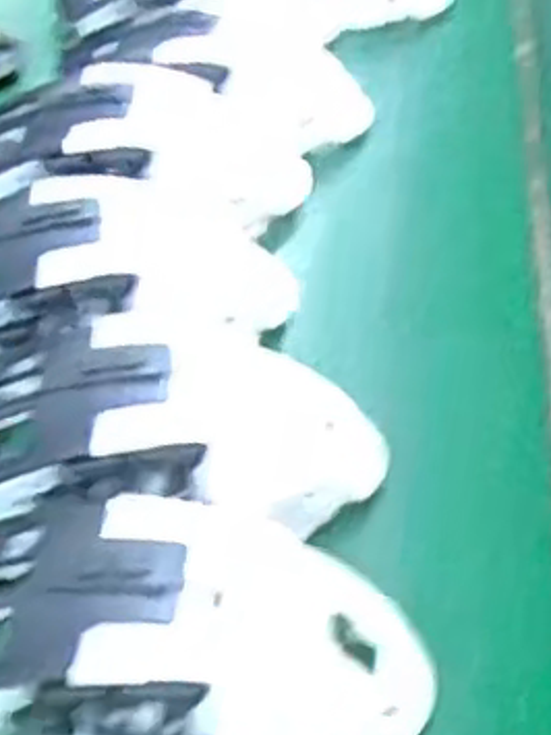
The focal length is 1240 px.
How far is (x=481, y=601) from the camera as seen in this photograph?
31.4cm

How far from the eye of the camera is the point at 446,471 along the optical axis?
34.9cm

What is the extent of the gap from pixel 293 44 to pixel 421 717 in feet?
1.004

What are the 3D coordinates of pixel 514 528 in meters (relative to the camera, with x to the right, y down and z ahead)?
(0.064, 0.044, 0.337)

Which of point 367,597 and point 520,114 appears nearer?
point 367,597

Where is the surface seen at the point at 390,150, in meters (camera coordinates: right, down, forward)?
(0.043, -0.081, 0.484)

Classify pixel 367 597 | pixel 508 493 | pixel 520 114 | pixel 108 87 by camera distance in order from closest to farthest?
pixel 367 597
pixel 508 493
pixel 108 87
pixel 520 114

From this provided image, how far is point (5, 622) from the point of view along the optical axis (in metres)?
0.264

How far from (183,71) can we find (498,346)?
147 millimetres

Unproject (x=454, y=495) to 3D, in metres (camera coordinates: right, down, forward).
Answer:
(0.049, 0.035, 0.342)

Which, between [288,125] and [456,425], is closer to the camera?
[456,425]

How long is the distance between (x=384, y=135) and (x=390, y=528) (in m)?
0.209

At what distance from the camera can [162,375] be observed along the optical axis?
1.024ft

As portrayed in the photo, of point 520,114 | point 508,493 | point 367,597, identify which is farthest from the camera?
point 520,114

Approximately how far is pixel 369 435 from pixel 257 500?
0.047 metres

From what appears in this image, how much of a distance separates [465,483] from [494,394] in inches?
1.86

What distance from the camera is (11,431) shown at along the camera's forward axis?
0.313 m

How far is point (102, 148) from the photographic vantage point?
0.405 meters

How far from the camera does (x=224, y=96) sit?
451 millimetres

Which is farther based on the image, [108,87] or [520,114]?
[520,114]

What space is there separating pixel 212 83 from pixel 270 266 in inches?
3.38

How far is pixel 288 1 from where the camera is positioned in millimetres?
537

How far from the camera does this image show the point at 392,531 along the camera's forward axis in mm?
327
